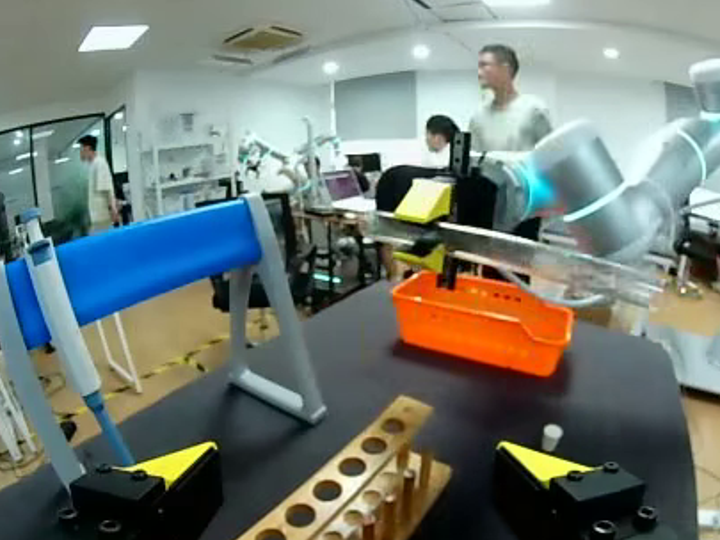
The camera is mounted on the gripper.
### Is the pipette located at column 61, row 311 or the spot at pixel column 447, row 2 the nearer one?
the pipette located at column 61, row 311

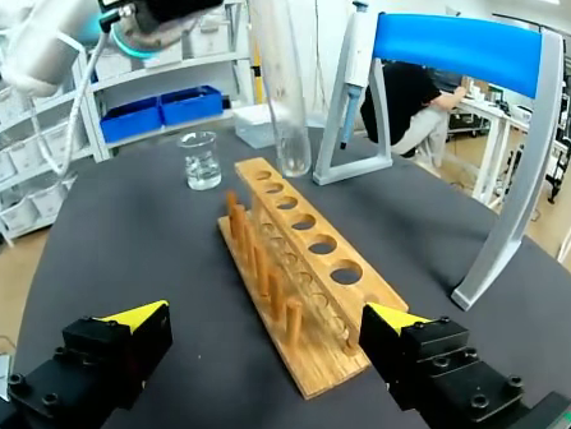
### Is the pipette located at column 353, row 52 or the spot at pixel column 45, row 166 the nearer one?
the pipette located at column 353, row 52

